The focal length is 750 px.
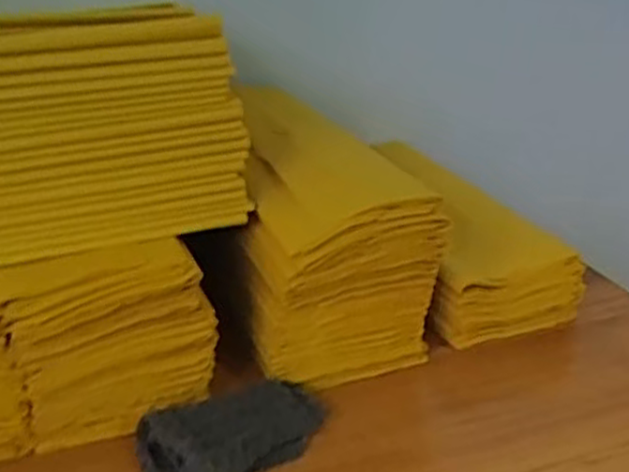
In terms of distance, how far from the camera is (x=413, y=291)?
55.0cm

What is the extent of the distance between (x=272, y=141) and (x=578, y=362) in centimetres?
30.5

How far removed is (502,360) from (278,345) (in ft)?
0.59

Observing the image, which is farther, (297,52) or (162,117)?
(297,52)

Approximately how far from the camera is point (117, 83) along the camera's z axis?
0.47m

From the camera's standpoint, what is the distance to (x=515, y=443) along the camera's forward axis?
19.72 inches

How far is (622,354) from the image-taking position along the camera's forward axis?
0.59 m

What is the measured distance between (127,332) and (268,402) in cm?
10.4

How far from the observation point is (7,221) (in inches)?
18.90

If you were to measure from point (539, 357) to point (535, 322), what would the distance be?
3.3 cm

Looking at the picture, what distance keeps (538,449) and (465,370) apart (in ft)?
0.29

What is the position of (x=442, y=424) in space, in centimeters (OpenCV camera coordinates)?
(8.9, 13.1, 51.7)

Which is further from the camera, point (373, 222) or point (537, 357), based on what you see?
point (537, 357)

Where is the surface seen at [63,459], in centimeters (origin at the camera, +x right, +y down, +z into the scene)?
(-16.4, 14.6, 49.1)

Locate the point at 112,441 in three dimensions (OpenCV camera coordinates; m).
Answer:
(-0.136, 0.138, 0.505)

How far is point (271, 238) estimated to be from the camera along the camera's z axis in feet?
1.73

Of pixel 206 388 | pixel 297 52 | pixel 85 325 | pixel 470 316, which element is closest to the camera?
pixel 85 325

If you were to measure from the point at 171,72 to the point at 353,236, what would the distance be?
16.0 centimetres

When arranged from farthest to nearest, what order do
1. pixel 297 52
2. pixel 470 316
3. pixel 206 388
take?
pixel 297 52 → pixel 470 316 → pixel 206 388

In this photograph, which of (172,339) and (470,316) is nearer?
(172,339)

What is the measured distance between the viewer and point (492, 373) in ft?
1.84

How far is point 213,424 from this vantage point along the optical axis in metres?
0.48

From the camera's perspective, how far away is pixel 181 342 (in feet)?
1.64
